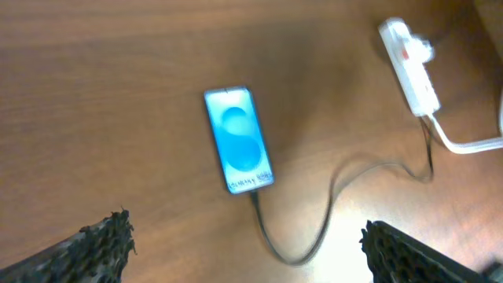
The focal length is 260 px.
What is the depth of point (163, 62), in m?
0.39
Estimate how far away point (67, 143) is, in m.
0.32
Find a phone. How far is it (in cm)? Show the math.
Location: (245, 162)
Edges: (226, 88), (252, 190)
Apparent span = √((252 - 226)² + (190 - 88)²) = 105 px
Physical span ≈ 16.3 cm
Depth = focal length × physical span / apparent span = 260 × 16.3 / 105 = 40.4 cm
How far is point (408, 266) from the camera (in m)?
0.07
